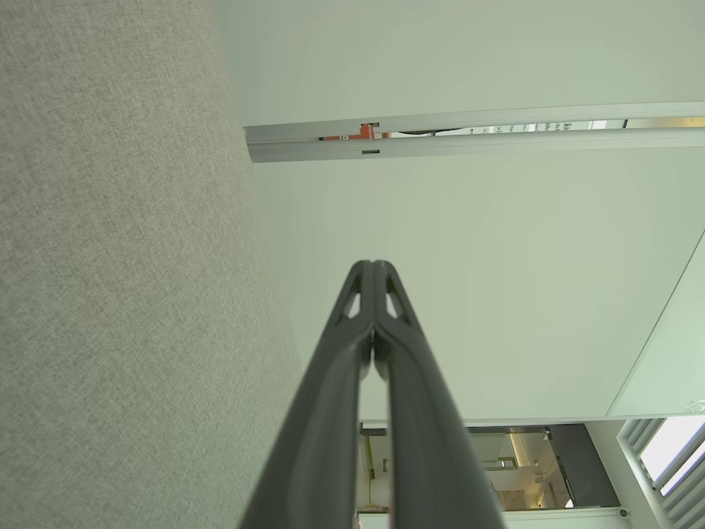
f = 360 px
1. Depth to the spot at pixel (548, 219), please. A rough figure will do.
0.76 m
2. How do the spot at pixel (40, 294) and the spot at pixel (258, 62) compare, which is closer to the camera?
The spot at pixel (40, 294)
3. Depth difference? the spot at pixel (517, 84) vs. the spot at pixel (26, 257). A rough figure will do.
0.47 m
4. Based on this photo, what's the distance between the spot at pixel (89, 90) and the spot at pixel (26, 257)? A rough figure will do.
0.09 m
